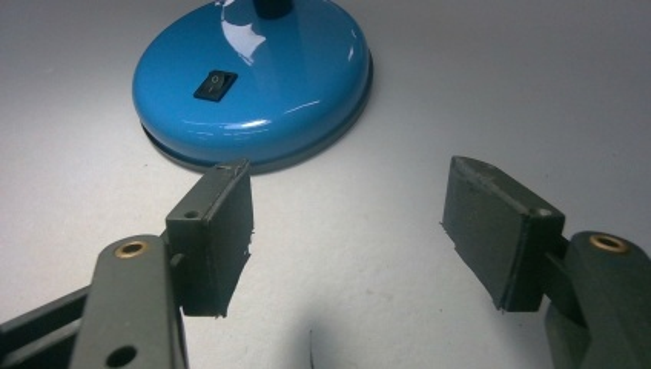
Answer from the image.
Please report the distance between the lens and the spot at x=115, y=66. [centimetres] ~23.6 centimetres
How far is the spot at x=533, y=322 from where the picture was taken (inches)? ~4.8 inches
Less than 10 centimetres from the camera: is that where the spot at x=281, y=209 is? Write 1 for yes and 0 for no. 0
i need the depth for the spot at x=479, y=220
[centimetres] ~8.5 centimetres
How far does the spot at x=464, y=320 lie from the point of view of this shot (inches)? ~4.9 inches
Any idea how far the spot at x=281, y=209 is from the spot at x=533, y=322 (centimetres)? ~11.1 centimetres
